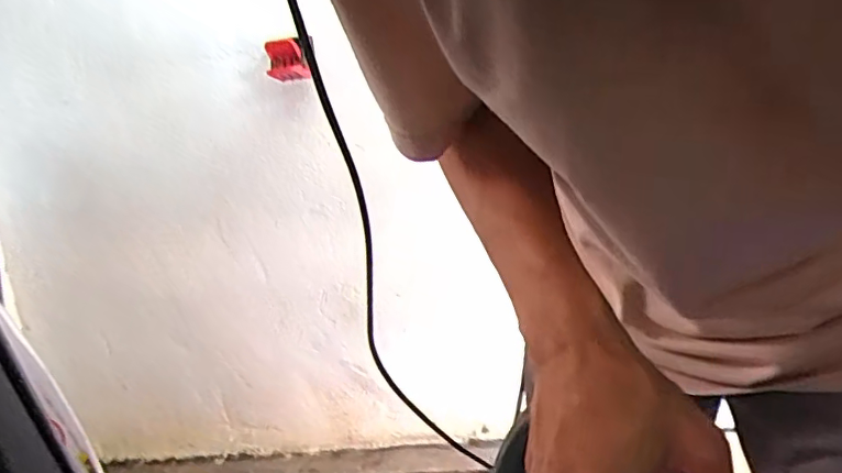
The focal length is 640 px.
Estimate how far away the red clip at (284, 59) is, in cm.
144.6
